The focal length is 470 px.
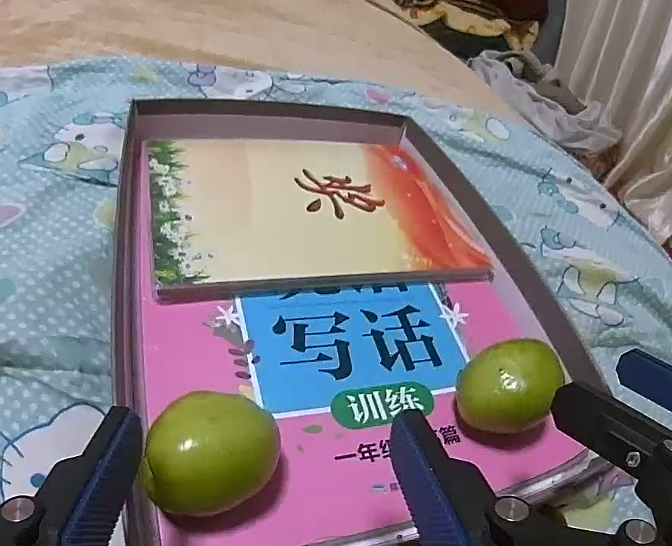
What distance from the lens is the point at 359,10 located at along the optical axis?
0.80 meters

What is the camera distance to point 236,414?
145mm

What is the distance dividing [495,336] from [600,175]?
136.5 centimetres

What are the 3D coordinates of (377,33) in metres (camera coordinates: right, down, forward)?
(0.080, -0.399, 0.709)

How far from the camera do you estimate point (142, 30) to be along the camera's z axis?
18.92 inches

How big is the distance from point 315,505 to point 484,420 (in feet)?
0.28

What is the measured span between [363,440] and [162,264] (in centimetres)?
12.7

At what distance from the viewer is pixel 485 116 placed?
0.50 meters

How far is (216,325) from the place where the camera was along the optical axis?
0.696ft

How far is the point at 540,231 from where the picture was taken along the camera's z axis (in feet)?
1.13

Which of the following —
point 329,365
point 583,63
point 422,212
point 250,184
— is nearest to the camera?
point 329,365

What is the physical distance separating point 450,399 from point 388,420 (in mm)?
37

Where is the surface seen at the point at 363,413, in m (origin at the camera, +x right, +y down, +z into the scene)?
(0.013, 0.061, 0.199)

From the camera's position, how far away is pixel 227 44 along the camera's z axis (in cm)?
49.8

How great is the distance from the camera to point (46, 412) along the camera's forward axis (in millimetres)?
155

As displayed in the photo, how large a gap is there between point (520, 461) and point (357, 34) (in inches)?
26.20

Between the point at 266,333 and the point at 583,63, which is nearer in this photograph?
the point at 266,333

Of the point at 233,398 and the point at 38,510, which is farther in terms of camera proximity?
the point at 233,398

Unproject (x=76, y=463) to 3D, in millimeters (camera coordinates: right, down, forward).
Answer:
(-50, 37, 75)

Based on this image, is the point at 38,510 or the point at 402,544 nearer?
the point at 38,510

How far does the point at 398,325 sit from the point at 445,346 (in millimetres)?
28

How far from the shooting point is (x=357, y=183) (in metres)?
0.31

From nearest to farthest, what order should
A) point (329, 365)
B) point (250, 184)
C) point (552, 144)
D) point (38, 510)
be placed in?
1. point (38, 510)
2. point (329, 365)
3. point (250, 184)
4. point (552, 144)
